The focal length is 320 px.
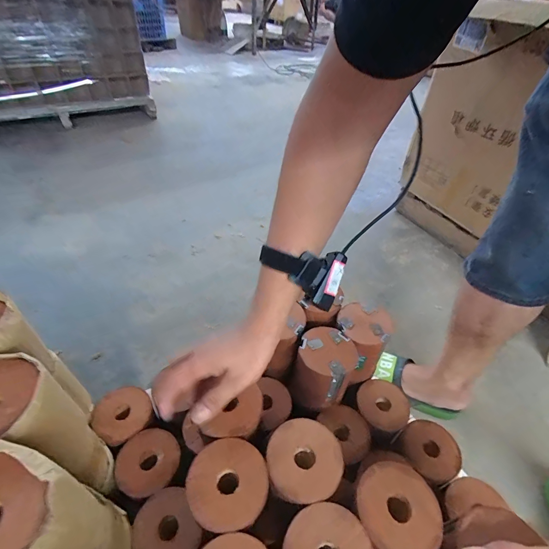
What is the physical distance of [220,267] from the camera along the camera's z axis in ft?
3.348

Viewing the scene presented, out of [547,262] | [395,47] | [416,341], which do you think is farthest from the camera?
[416,341]

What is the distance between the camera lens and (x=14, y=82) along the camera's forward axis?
55.52 inches

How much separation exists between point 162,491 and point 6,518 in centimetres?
22.1

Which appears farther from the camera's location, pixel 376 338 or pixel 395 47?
pixel 376 338

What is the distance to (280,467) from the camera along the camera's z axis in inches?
12.94

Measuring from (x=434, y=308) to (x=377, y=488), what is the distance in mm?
662

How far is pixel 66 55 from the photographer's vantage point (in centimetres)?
142.5

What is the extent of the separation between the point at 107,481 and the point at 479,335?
59.9cm

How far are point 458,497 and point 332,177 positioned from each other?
1.371 feet

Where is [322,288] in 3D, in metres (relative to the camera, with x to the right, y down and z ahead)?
(0.056, 0.016, 0.373)

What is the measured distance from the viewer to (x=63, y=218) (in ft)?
3.797

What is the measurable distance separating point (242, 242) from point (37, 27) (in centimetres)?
126.0

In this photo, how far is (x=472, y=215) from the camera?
100.6 centimetres

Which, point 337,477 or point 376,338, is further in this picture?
point 376,338

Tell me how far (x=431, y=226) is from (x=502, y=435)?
719 millimetres

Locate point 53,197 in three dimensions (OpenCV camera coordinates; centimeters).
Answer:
(-86.0, -29.9, 124.9)

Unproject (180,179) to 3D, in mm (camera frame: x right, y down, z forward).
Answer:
(-463, -469, 1578)

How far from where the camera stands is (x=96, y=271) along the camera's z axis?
945mm

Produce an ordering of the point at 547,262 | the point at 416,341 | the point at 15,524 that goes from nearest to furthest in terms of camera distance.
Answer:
the point at 15,524 < the point at 547,262 < the point at 416,341

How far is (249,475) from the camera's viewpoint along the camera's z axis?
322 millimetres

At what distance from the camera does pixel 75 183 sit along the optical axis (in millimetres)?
1294
